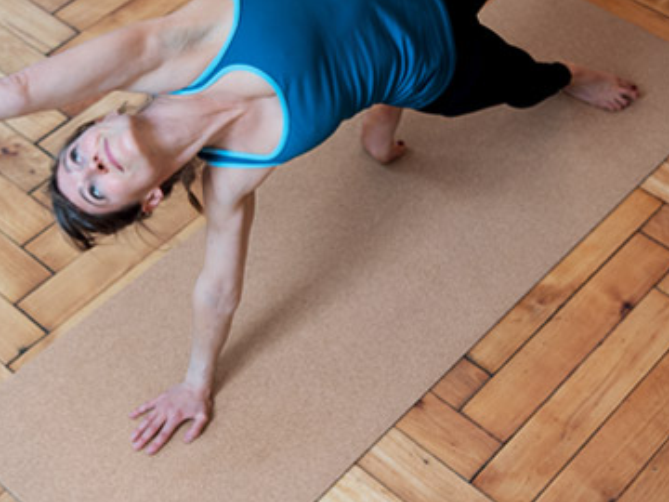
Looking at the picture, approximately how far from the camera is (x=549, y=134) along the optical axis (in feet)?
6.77

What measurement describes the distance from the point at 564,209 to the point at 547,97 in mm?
261

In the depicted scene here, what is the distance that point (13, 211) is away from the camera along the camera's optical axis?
1955 millimetres

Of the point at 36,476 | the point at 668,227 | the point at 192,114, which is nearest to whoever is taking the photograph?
the point at 192,114

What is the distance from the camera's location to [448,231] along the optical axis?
1921 millimetres

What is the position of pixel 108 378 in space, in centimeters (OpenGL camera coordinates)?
(-43, -24, -173)

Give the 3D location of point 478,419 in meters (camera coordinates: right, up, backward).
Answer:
(0.26, -0.31, -1.69)

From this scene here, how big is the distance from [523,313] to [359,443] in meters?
0.43

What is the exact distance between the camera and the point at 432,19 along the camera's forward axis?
1.58 meters

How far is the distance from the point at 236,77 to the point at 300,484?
72 cm

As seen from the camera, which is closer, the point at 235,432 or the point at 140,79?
the point at 140,79

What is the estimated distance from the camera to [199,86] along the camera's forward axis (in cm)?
137

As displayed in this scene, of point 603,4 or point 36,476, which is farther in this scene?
point 603,4

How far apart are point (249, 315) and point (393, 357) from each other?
0.29m

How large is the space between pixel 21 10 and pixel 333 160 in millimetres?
908

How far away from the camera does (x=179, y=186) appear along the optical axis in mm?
2074

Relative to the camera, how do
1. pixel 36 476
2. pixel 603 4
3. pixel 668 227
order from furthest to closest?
pixel 603 4 > pixel 668 227 > pixel 36 476

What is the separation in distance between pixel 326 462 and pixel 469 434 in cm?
27

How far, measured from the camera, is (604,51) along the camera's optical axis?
220 cm

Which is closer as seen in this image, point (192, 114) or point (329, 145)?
point (192, 114)

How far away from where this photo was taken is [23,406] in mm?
1700

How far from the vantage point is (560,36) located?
7.29 feet

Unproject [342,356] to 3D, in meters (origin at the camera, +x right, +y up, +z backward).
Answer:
(0.02, -0.20, -1.76)
